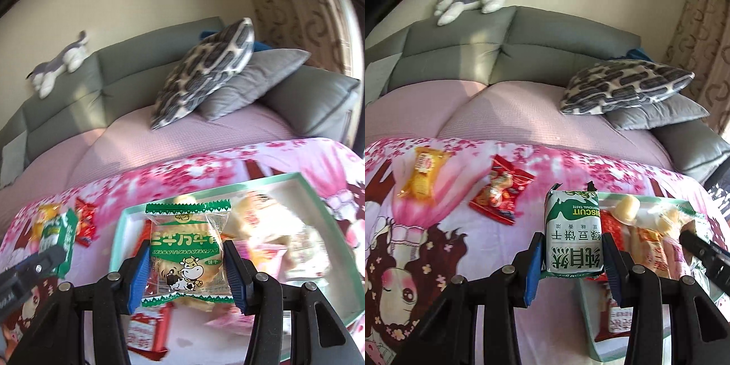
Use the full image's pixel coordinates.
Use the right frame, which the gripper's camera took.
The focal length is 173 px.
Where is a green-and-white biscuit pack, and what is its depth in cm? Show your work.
Position in the image: (573, 233)
Edge pixels: (544, 232), (601, 229)
Apparent size = √((601 − 544)² + (232 − 229)²) = 57 px
Real size ≈ 3.9 cm
Distance = focal length × real size / apparent size = 173 × 3.9 / 57 = 11.8 cm
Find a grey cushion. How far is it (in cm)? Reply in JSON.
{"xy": [656, 112], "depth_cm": 48.0}
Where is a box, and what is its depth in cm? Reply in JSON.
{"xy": [669, 200], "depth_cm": 31.8}
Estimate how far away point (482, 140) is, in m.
0.322
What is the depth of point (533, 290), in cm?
7.6
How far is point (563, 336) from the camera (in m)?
0.142
